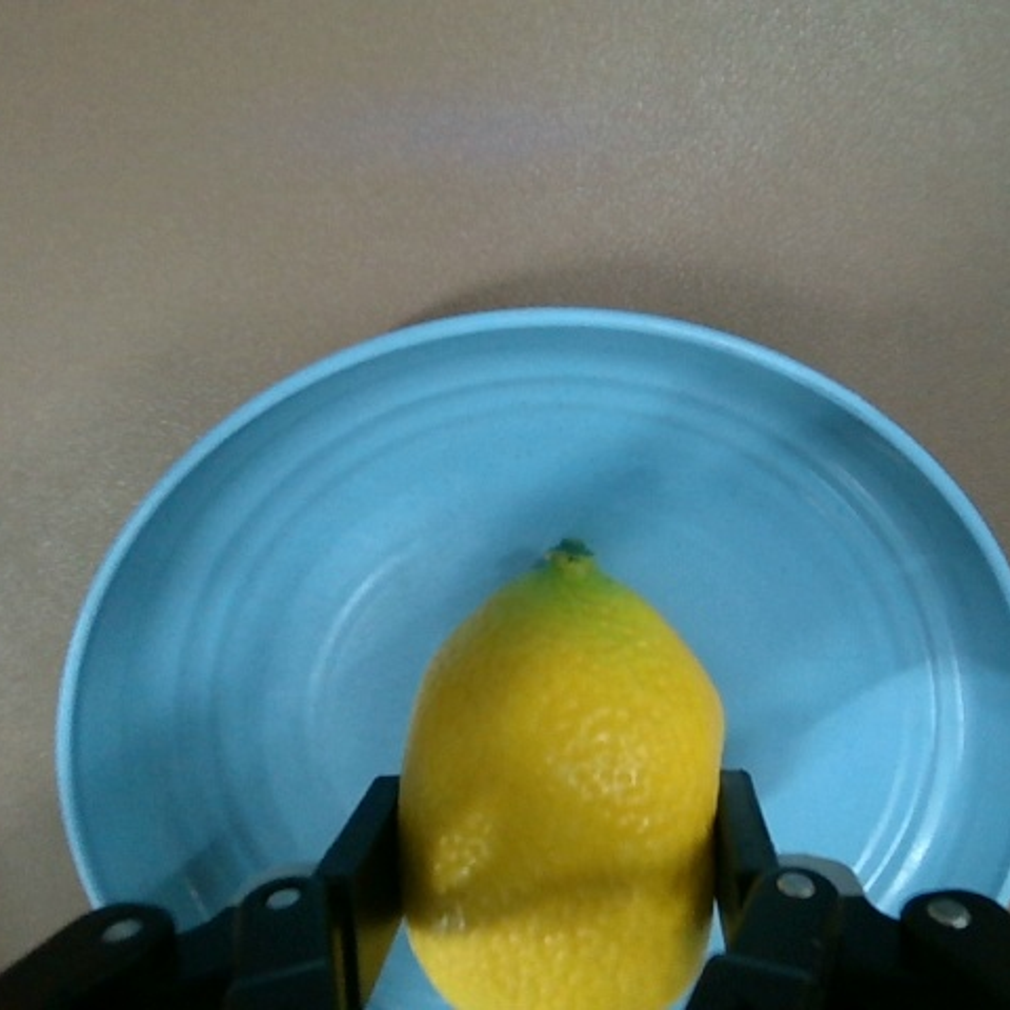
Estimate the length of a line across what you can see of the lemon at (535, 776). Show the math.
Actual span ≈ 5.2 cm
Edges: (404, 767), (715, 789)
Span in the image = √((715 - 404)² + (789 - 767)²) = 312 px
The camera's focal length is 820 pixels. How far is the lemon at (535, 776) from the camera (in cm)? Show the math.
Distance = focal length · actual span / span in the image = 820 · 5.2 / 312 = 13.7 cm
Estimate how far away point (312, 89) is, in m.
0.14
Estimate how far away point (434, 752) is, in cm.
13.2
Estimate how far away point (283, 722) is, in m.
0.17
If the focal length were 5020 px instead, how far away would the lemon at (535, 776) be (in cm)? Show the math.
Distance = focal length · actual span / span in the image = 5020 · 5.2 / 312 = 83.7 cm
